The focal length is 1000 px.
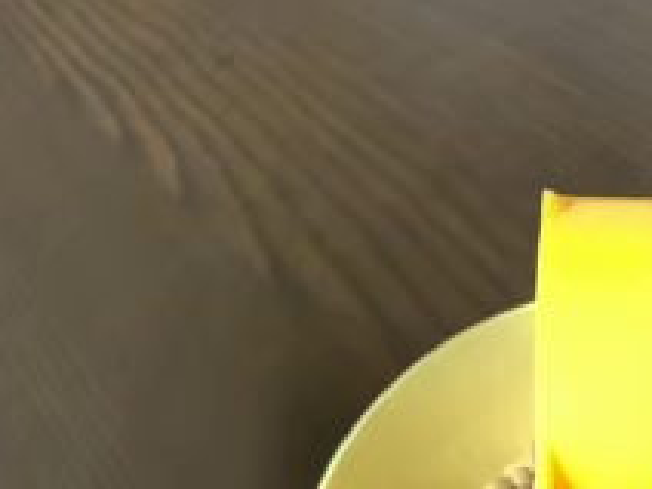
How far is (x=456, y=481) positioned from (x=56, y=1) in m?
0.45

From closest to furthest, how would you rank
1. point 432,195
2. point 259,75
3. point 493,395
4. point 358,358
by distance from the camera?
point 493,395
point 358,358
point 432,195
point 259,75

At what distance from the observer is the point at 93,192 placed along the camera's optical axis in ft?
1.54

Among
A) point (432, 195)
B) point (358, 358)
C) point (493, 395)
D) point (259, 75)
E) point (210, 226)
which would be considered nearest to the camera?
point (493, 395)

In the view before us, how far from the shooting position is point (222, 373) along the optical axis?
1.208 ft

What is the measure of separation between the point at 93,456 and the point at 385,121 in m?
0.17

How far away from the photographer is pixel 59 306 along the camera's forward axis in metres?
0.43

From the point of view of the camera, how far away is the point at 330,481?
8.59 inches

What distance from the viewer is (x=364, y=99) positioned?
438mm

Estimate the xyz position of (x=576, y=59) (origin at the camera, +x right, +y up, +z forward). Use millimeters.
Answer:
(103, 76, 402)

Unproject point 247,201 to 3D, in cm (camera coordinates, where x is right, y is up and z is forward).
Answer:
(-3.0, 1.7, 42.4)

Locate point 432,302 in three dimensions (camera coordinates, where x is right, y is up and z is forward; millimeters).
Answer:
(38, -21, 351)

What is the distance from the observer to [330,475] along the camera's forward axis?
0.717 ft

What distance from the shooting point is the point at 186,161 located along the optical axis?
45.7 centimetres

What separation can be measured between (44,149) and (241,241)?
0.473 feet

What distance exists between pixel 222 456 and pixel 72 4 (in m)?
0.34

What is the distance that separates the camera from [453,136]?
15.81 inches

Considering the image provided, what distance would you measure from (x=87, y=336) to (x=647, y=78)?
0.787ft

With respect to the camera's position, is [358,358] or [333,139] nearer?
[358,358]

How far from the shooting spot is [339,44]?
473 mm

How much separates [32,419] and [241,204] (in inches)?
4.47
